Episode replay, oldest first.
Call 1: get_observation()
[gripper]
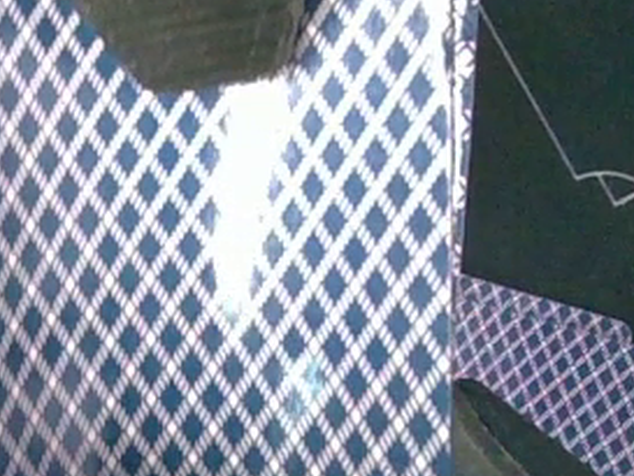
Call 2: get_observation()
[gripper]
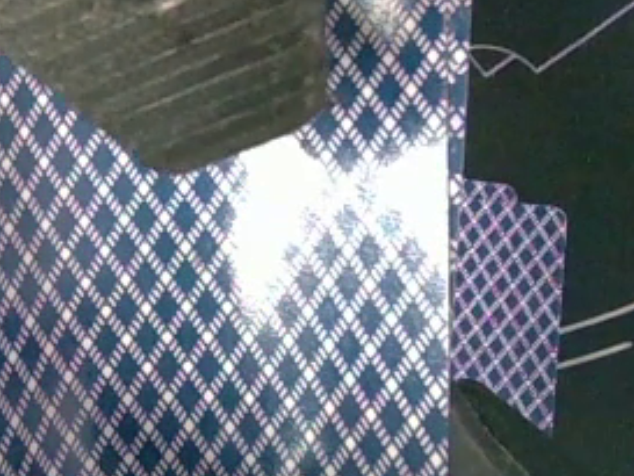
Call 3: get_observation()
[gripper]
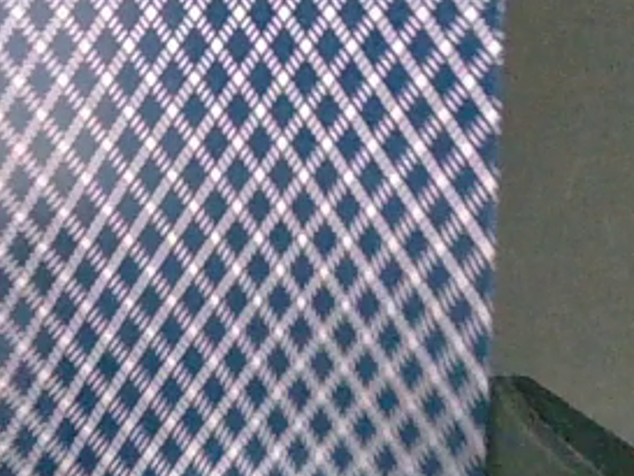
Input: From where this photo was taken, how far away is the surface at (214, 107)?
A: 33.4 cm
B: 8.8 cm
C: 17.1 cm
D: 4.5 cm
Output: B
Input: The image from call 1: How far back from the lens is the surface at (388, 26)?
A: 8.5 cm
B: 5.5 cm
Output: A
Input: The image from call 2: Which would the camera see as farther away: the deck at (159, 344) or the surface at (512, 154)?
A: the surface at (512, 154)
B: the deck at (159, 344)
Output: A
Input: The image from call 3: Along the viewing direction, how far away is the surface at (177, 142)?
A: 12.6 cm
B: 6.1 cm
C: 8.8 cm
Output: C
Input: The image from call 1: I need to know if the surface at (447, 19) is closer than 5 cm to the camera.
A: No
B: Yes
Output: A
